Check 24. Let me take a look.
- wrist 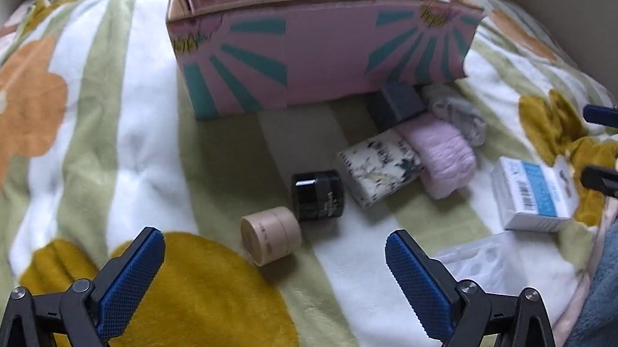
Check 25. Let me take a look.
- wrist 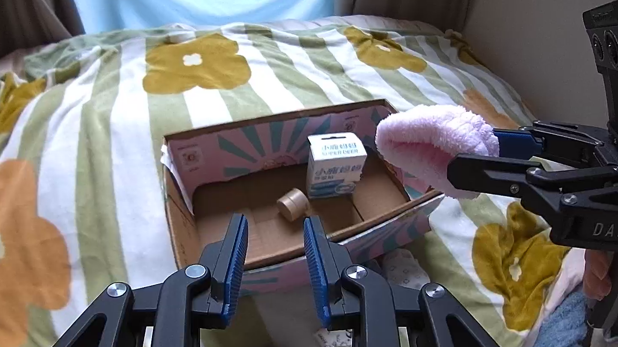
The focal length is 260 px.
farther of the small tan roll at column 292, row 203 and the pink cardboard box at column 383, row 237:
the small tan roll
